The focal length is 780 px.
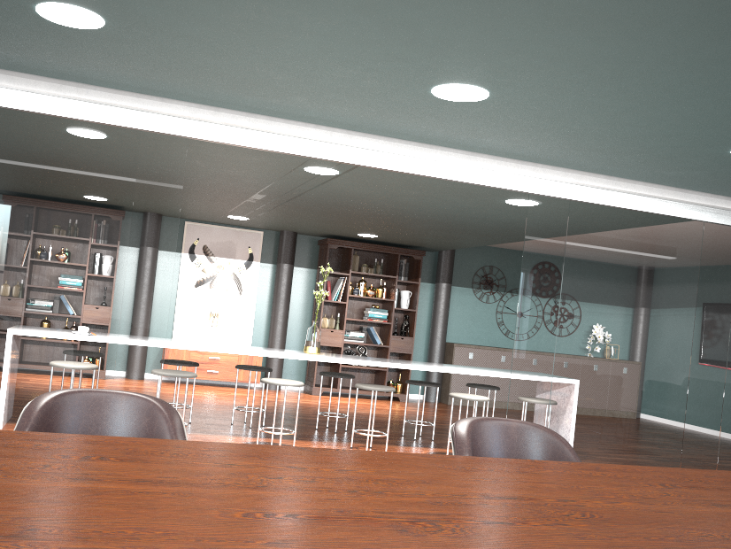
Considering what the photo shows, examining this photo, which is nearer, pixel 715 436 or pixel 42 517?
pixel 42 517

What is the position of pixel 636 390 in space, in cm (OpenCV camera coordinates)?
(169, 73, 495)

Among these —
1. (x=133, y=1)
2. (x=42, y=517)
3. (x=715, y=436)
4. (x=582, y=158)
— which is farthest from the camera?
(x=715, y=436)

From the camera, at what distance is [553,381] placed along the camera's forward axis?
4.77 meters

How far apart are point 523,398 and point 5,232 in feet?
9.90

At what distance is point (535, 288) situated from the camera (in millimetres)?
4754

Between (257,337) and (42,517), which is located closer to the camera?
(42,517)

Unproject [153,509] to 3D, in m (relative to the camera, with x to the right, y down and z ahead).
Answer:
(-0.33, 0.36, 1.19)

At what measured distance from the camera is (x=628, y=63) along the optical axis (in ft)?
9.36

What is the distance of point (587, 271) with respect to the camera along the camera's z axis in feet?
15.9

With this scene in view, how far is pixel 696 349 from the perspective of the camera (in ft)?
16.7

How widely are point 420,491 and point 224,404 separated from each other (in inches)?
264

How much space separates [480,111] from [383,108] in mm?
460

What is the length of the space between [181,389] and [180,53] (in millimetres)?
6242

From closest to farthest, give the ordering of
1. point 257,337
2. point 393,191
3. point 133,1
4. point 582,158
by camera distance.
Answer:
point 133,1
point 582,158
point 393,191
point 257,337

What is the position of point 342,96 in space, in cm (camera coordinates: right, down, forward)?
(-10, -81, 363)

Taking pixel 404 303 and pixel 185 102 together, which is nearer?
pixel 185 102

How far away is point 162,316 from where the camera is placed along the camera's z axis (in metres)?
4.06

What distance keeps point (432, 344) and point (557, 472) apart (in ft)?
28.7

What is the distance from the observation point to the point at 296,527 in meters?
1.18

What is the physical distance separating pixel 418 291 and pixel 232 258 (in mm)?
2441

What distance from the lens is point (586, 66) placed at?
2931 millimetres

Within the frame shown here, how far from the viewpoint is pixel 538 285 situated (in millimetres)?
4759
